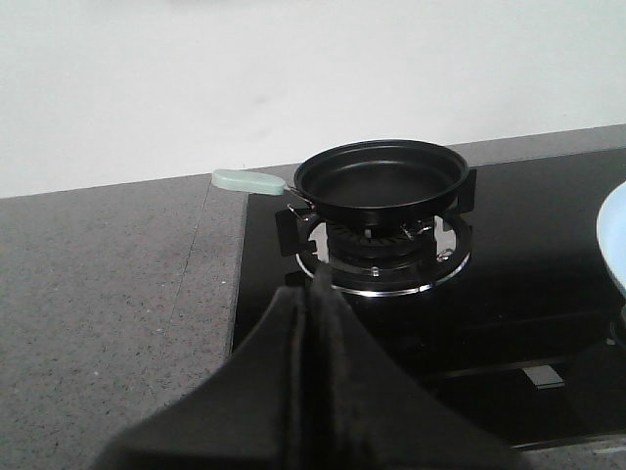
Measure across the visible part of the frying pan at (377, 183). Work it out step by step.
Actual size ≈ 20.4 cm
Edges: (231, 189), (465, 180)
Size in the image = √((465 - 231)² + (189 - 180)²) = 234 px
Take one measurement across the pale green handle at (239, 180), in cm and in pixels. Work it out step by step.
Actual size ≈ 6.5 cm
Edges: (211, 177), (285, 186)
Size in the image = √((285 - 211)² + (186 - 177)²) = 75 px
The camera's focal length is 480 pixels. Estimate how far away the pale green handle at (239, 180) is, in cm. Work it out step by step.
Distance from the camera = focal length × actual size / size in the image = 480 × 6.5 / 75 = 41.6 cm
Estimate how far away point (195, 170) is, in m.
0.74
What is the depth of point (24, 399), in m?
0.37
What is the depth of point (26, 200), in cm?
72.3
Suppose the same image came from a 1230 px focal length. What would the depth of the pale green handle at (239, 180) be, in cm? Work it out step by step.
Distance from the camera = focal length × actual size / size in the image = 1230 × 6.5 / 75 = 106.6 cm
